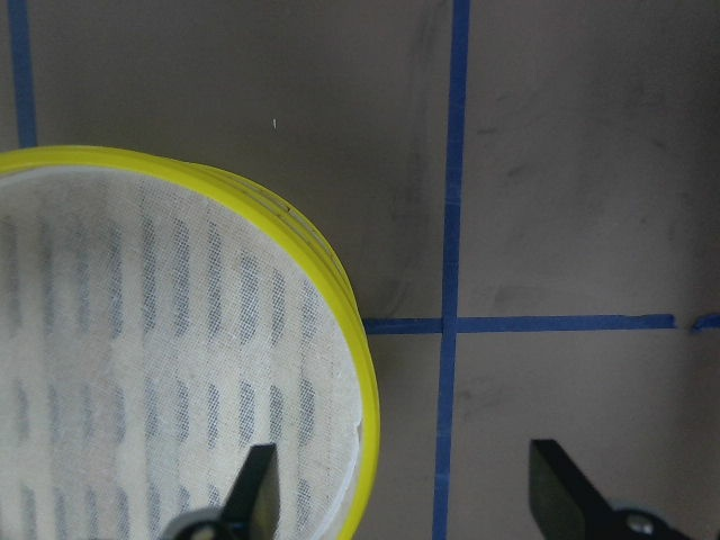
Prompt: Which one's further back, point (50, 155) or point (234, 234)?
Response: point (234, 234)

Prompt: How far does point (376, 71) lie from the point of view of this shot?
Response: about 29.9 cm

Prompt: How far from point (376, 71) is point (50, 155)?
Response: about 18.0 cm

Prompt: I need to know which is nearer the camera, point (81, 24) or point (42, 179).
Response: point (42, 179)

